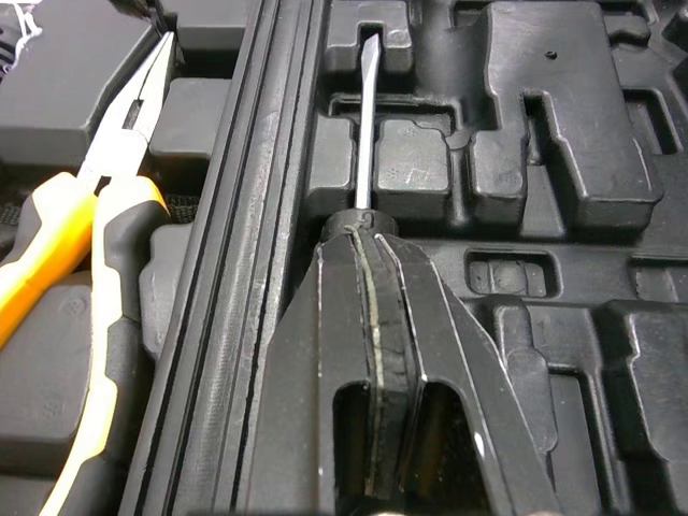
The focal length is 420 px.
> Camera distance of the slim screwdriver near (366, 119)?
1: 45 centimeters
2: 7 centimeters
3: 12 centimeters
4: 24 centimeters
3: 12 centimeters
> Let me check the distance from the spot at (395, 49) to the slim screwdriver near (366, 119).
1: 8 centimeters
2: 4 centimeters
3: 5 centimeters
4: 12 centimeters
2: 4 centimeters
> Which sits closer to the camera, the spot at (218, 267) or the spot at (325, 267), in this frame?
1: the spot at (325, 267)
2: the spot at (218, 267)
1: the spot at (325, 267)
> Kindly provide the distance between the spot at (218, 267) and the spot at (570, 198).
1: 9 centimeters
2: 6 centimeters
1: 9 centimeters
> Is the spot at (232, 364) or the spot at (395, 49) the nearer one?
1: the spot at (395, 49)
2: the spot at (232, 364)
2: the spot at (232, 364)
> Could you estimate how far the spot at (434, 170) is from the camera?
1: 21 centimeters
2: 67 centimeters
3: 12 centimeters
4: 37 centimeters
3: 12 centimeters
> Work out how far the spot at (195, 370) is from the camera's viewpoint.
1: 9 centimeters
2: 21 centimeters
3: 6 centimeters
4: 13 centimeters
1: 9 centimeters
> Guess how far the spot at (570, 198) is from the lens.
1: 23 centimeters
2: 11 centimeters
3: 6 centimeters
2: 11 centimeters
